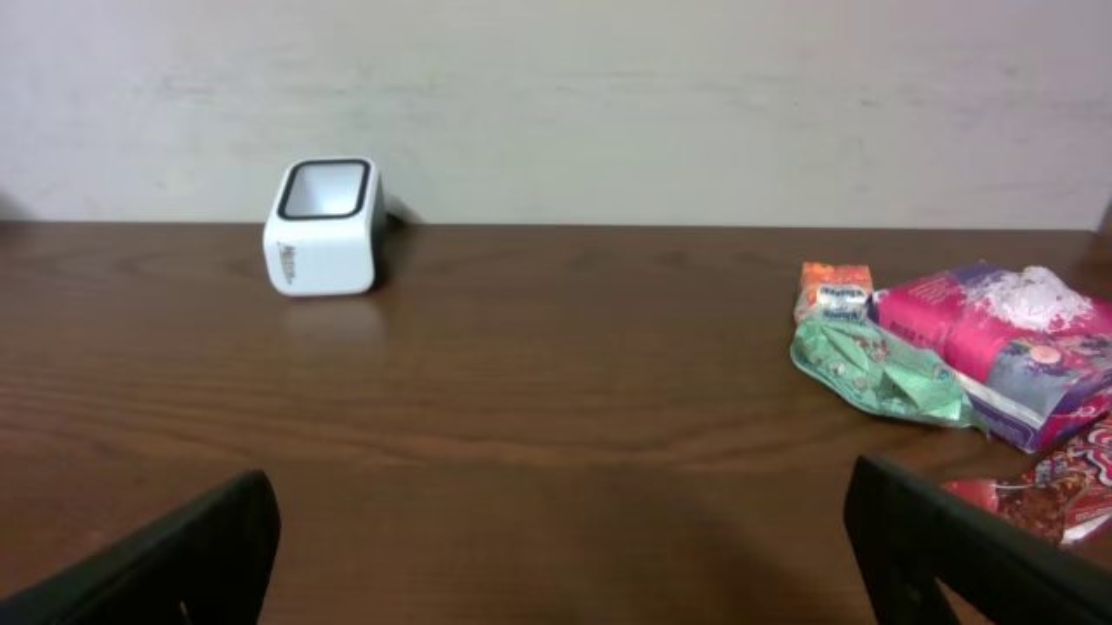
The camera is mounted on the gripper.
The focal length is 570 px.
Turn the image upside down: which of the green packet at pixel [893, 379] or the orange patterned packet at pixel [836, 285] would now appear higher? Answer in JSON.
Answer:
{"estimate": "the green packet"}
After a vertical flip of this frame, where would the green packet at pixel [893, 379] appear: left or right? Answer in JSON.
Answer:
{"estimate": "right"}
